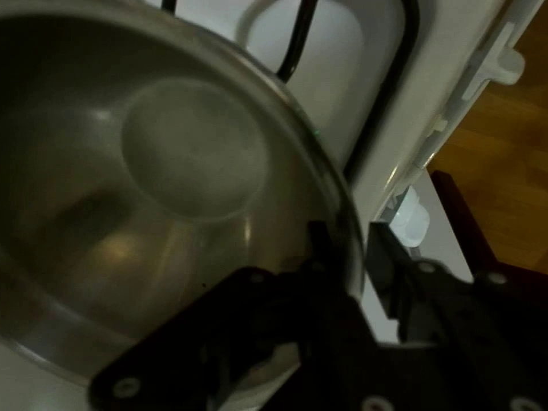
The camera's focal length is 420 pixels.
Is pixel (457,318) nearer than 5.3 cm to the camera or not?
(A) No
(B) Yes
A
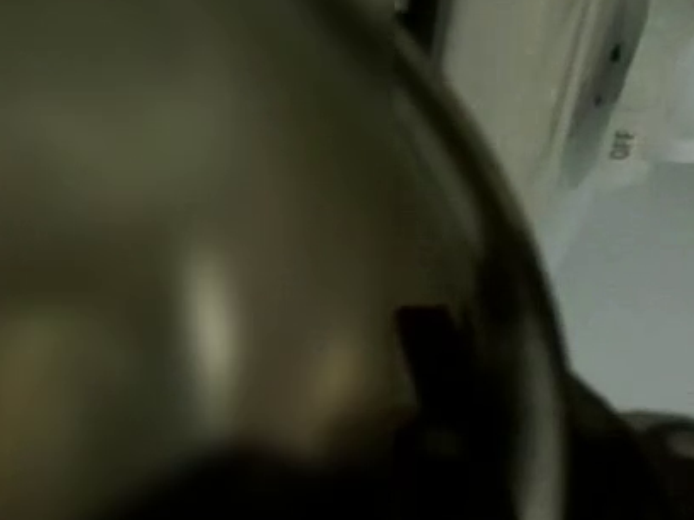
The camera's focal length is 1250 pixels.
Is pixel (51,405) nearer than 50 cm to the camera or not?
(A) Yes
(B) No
A
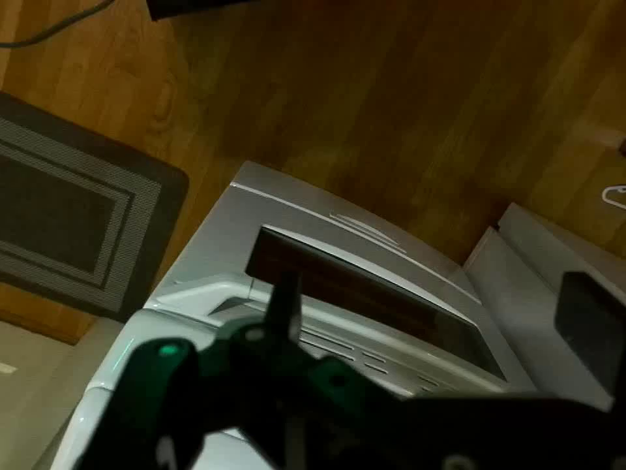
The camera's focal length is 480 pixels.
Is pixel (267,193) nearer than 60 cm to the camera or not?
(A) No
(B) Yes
A
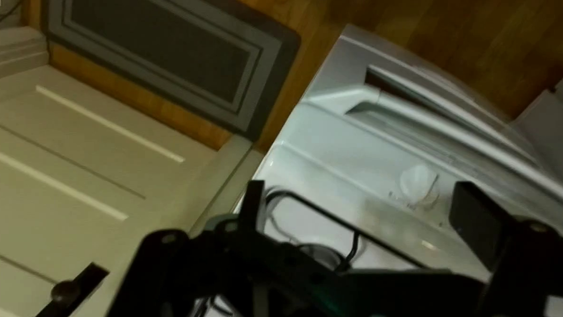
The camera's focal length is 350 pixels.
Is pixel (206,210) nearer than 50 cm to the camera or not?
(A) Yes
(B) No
B
